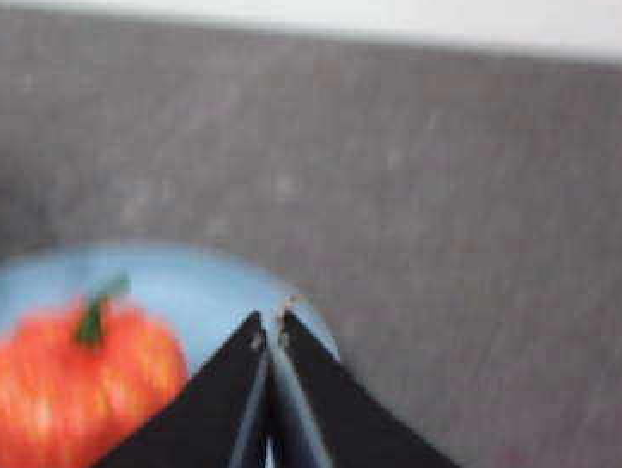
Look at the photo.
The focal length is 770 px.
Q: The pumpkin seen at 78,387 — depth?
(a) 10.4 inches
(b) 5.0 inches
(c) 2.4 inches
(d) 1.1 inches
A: a
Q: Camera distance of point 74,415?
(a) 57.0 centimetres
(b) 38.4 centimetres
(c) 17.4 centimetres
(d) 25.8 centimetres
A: d
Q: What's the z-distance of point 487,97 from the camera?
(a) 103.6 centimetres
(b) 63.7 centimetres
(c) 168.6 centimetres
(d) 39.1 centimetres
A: b
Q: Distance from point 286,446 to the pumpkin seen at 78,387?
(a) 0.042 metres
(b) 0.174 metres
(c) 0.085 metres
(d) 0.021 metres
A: b
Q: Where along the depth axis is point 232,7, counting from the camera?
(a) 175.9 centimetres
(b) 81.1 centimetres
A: b
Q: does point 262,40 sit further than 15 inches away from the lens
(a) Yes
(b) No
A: a
